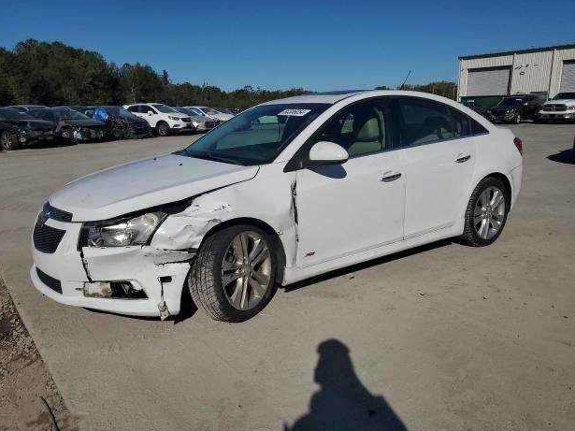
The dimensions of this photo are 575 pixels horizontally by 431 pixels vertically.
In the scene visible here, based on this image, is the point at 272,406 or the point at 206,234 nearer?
the point at 272,406

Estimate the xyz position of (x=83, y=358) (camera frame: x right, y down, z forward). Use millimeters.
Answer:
(-1333, 935, 3044)

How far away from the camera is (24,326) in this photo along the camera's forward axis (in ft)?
11.5

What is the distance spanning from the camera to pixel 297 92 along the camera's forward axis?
64.2 m

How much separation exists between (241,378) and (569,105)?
91.4 feet

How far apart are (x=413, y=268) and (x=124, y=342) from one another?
2.60m

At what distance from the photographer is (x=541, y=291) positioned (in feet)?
12.6

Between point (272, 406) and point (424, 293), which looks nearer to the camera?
point (272, 406)

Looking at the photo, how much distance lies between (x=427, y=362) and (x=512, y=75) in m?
47.8

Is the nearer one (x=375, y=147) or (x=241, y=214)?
(x=241, y=214)

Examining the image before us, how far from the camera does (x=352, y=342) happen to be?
312cm

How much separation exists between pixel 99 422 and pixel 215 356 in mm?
786

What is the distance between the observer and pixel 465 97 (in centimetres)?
4347

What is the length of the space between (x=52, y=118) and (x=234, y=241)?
2002 cm

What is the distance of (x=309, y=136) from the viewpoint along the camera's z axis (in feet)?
11.9

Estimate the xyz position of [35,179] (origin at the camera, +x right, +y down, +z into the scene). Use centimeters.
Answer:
(-545, -77, 1008)

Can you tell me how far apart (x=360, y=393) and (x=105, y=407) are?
1.42m

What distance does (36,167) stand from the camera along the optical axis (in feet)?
39.7

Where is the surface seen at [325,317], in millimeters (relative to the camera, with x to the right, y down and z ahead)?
(285, 758, 3463)

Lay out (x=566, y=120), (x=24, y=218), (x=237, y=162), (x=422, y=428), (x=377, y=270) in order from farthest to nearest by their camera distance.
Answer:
(x=566, y=120) → (x=24, y=218) → (x=377, y=270) → (x=237, y=162) → (x=422, y=428)

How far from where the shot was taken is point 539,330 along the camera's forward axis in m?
3.21

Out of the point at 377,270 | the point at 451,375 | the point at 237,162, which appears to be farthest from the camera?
the point at 377,270

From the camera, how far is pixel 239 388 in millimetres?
2693
